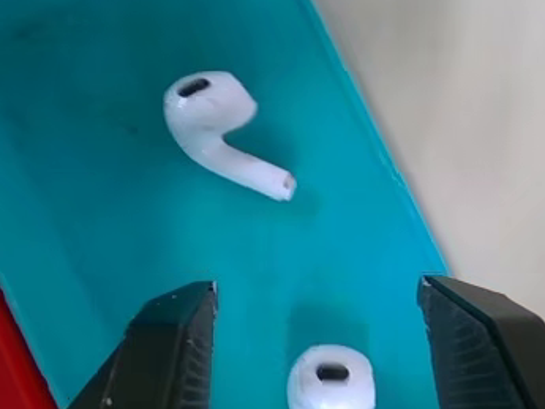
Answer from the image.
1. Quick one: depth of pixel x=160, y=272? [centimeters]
15.2 centimeters.
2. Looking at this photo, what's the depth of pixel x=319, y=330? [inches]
5.8 inches.
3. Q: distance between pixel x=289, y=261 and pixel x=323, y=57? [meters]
0.050 meters.
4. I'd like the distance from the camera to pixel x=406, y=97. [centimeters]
15.8 centimeters.
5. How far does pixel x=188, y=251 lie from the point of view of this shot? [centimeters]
15.2 centimeters.
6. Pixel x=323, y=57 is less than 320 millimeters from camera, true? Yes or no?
Yes.
